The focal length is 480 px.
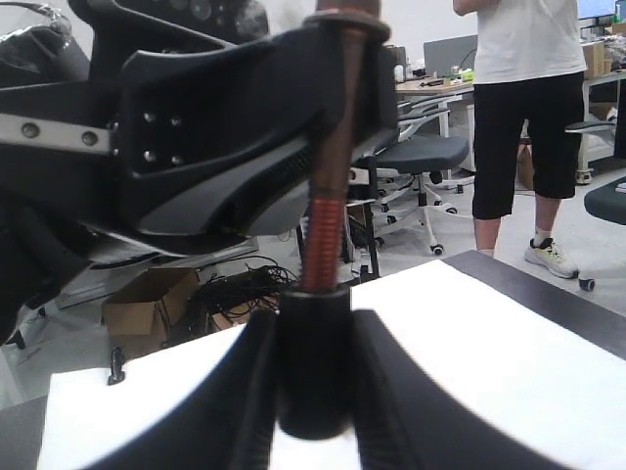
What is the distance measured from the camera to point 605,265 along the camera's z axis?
2031mm

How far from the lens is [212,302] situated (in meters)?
1.960

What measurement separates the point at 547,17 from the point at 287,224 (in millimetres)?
1806

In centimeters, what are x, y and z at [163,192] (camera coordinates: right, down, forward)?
(-4.2, -0.6, 13.2)

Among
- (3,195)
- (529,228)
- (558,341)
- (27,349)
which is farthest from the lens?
(529,228)

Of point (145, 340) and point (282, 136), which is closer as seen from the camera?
point (282, 136)

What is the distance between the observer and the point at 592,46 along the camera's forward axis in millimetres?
2714

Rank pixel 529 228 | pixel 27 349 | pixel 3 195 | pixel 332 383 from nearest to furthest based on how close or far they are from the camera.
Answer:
1. pixel 332 383
2. pixel 3 195
3. pixel 27 349
4. pixel 529 228

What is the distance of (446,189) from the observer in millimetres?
3339

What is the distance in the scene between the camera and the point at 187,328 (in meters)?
1.959

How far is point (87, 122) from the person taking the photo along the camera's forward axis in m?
0.150

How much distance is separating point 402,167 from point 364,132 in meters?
2.359

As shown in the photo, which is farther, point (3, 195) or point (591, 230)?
point (591, 230)

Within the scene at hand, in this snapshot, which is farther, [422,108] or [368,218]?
[422,108]

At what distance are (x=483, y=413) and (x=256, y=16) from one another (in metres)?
0.427

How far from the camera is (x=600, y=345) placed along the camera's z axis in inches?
21.12

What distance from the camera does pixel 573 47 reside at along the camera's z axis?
1694 mm

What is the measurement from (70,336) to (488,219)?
196.4 centimetres

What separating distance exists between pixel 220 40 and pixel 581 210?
111.55 inches

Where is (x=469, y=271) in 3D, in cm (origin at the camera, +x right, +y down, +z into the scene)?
(24.2, 9.1, 74.7)

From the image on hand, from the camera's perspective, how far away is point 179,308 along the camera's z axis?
2.008 m

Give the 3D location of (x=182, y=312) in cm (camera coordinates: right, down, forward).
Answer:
(-55.5, 41.9, 201.7)

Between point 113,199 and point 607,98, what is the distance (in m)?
3.725
